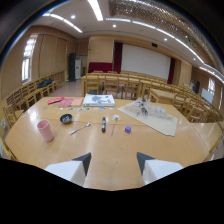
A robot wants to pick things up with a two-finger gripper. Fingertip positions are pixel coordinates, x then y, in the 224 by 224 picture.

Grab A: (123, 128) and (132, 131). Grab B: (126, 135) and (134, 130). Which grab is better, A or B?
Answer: A

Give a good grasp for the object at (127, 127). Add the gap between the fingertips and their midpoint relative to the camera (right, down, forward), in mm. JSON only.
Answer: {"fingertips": [[122, 130], [132, 130]], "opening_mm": 65, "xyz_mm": [93, 109, 517]}

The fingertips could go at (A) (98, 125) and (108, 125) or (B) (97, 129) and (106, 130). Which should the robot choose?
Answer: A

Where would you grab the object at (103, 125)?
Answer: [[100, 124], [107, 125]]

